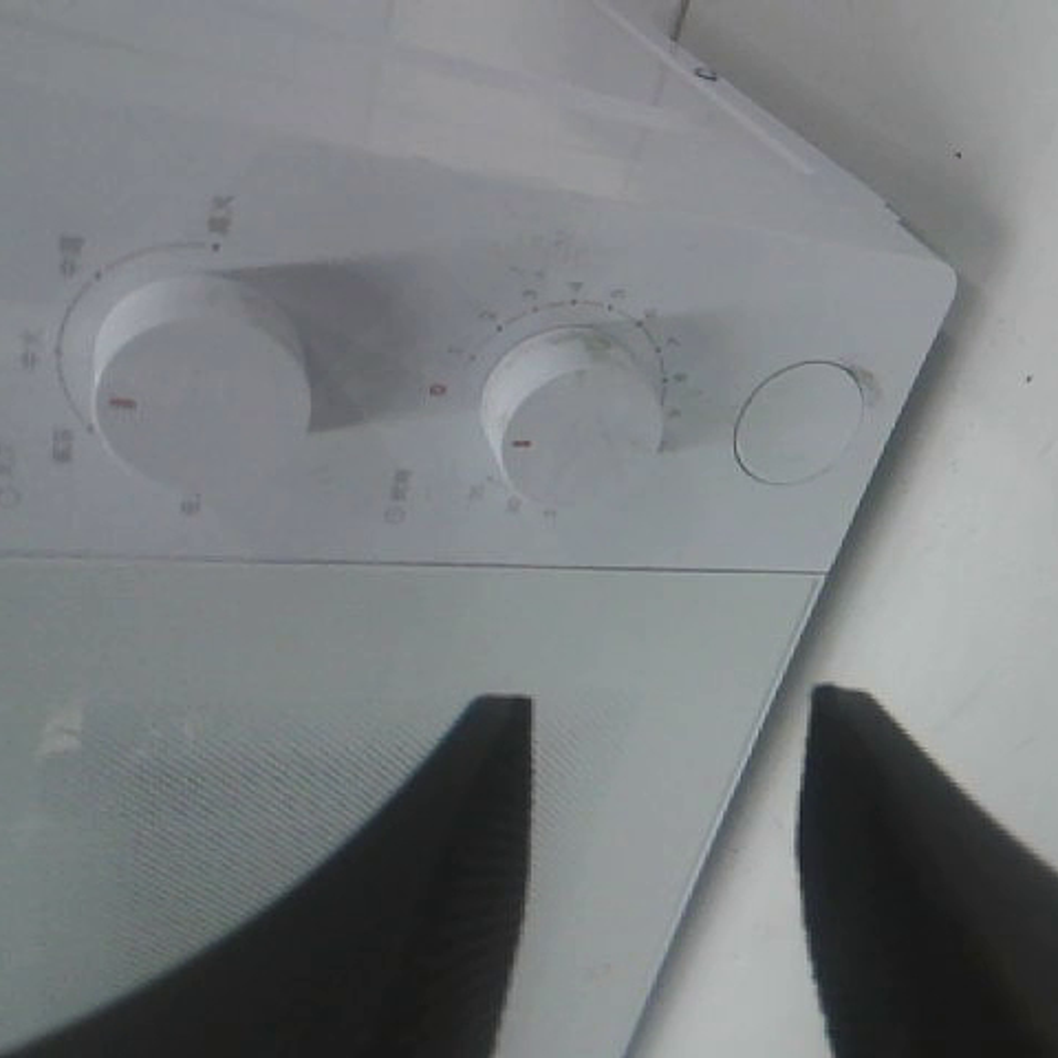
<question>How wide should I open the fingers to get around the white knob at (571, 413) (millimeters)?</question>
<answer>Just about 37mm.</answer>
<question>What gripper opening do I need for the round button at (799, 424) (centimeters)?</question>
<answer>I'd put it at 3cm.</answer>
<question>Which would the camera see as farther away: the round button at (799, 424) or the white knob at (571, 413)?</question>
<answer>The round button.</answer>
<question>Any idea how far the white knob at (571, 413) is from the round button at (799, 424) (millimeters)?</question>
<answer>69mm</answer>
